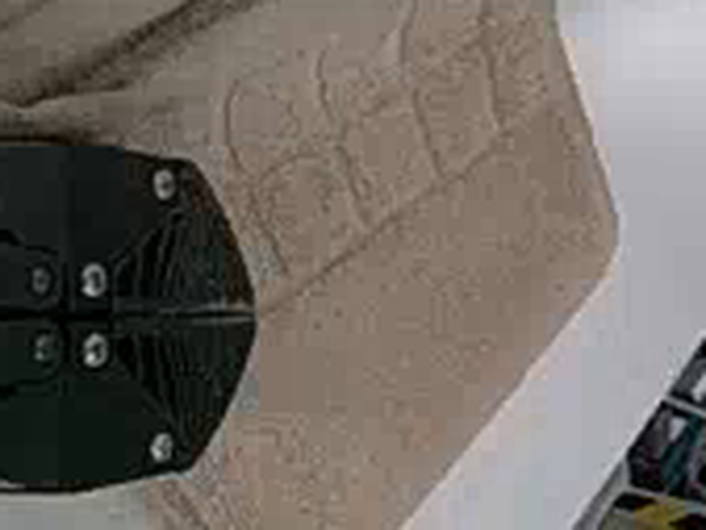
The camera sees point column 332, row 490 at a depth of 0.25 meters.
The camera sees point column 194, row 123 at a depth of 0.21 meters.
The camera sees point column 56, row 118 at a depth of 0.19 meters.
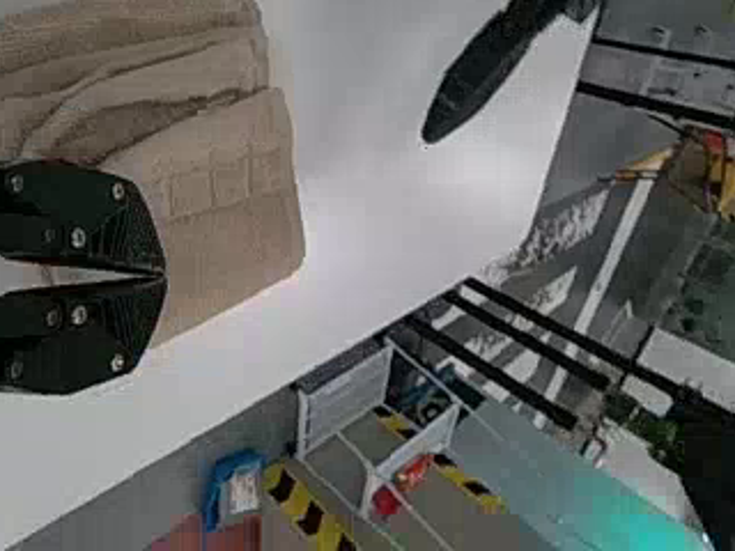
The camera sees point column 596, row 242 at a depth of 4.51 meters.
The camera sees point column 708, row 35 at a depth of 3.78 meters.
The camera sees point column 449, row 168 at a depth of 0.59 meters.
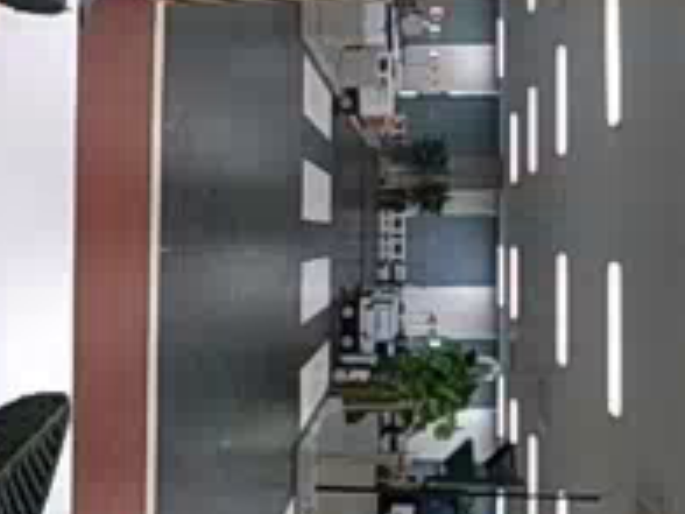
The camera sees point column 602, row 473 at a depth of 6.79 meters.
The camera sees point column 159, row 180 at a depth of 3.22 meters.
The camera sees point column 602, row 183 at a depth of 6.77 meters.
